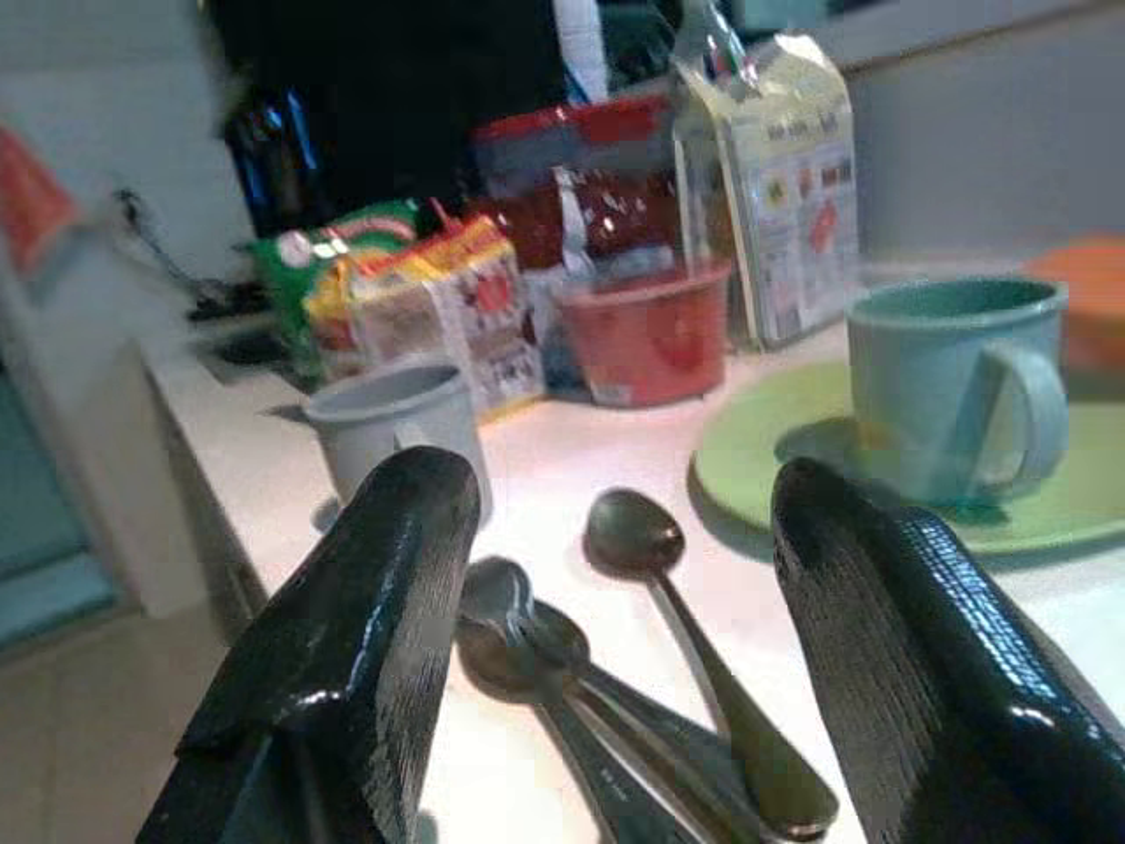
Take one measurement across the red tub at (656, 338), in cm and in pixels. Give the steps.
True size ≈ 10.5 cm
Opposite edges: (577, 356), (724, 323)
Size in pixels = √((724 - 577)² + (356 - 323)²) = 151 px
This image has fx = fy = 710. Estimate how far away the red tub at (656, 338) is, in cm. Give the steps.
Distance from the camera = focal length × true size / size in pixels = 710 × 10.5 / 151 = 49.4 cm
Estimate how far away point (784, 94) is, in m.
0.563
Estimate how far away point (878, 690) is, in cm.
7.2
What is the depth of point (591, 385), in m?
0.516
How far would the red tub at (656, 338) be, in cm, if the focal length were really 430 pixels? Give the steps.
Distance from the camera = focal length × true size / size in pixels = 430 × 10.5 / 151 = 29.9 cm
